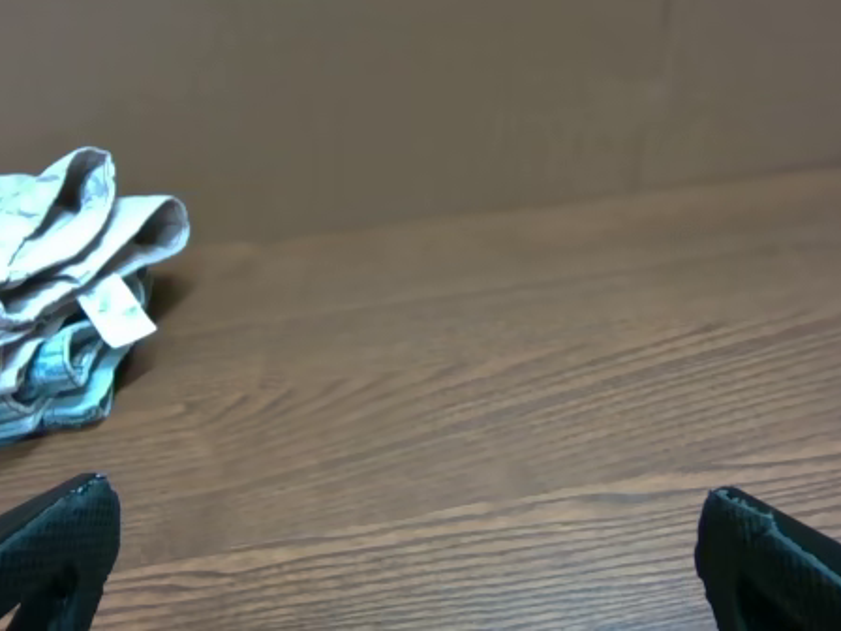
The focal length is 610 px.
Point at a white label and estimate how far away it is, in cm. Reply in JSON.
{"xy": [113, 308], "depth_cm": 40.3}
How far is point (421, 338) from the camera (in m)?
0.440
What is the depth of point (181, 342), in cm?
45.7
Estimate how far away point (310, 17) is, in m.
0.512
